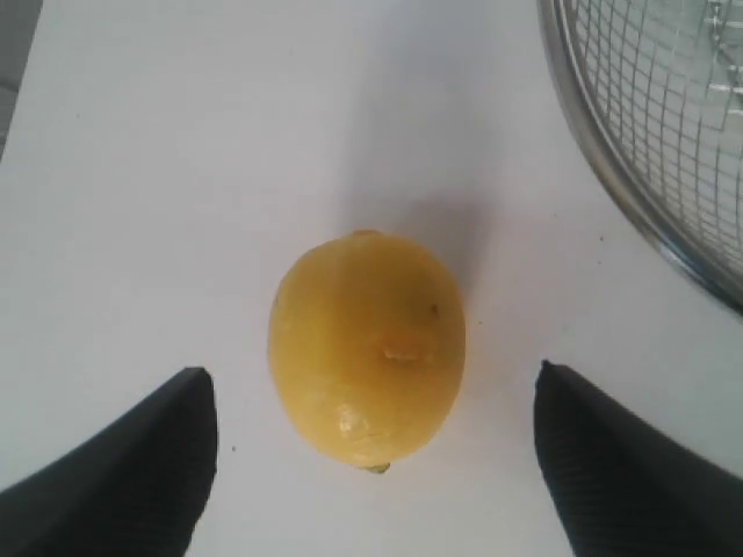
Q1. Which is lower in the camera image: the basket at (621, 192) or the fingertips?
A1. The fingertips.

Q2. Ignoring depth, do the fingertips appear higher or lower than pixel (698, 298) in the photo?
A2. Lower.

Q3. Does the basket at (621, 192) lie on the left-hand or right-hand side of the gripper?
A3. Right.

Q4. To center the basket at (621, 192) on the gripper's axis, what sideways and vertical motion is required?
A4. Right by 5.3 centimetres, up by 4.0 centimetres.

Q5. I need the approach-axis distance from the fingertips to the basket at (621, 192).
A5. Approximately 2.0 centimetres.

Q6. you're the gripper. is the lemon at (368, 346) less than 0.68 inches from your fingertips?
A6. No.

